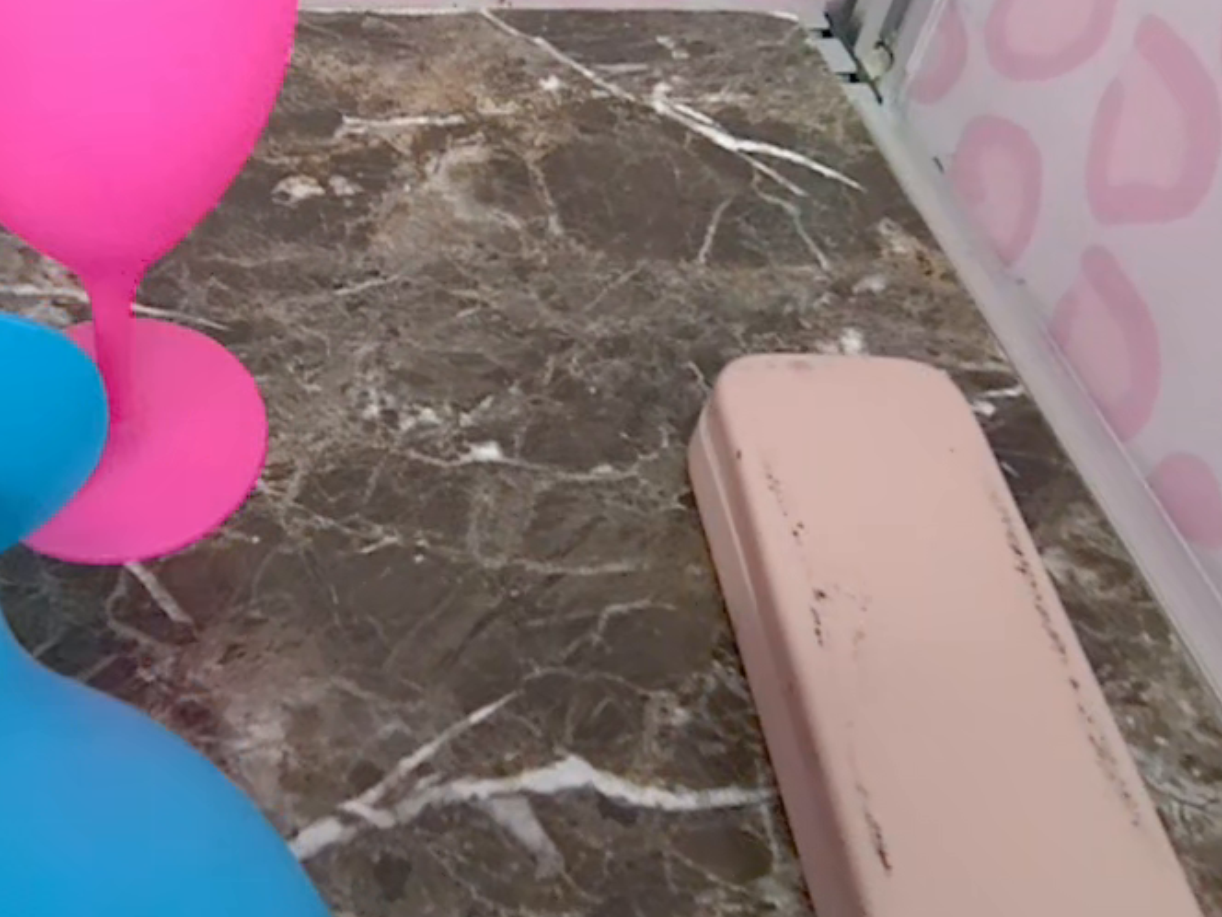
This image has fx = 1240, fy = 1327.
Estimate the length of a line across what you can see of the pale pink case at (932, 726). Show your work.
Physical size ≈ 7.2 cm
Edges: (782, 792), (1084, 660)
Apparent size = √((1084 - 782)² + (792 - 660)²) = 330 px
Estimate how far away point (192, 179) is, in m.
0.234
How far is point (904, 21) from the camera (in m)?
0.529
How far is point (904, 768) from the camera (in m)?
0.250
